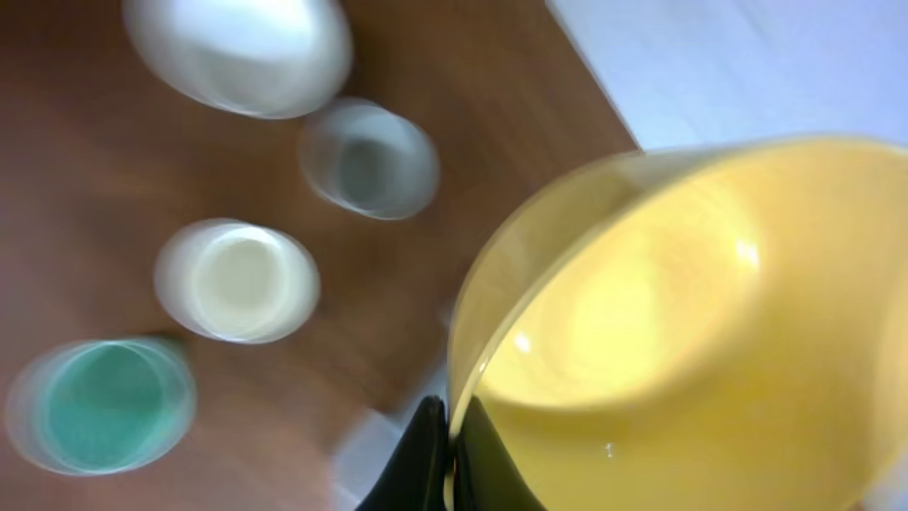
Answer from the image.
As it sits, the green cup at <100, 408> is 8.2 cm tall.
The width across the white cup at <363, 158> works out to 12.4 cm.
